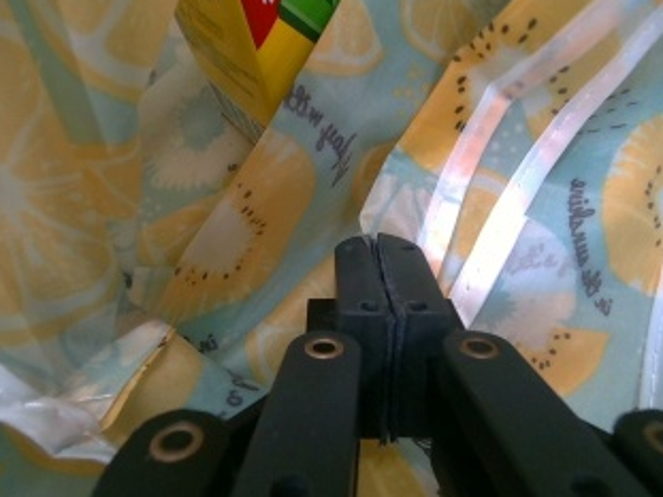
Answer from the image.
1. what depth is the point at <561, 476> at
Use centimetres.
5 cm
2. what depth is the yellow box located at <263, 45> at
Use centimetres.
9 cm
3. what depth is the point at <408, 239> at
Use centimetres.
10 cm
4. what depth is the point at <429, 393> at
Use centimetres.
8 cm
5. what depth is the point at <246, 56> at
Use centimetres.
10 cm
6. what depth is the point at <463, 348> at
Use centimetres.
7 cm
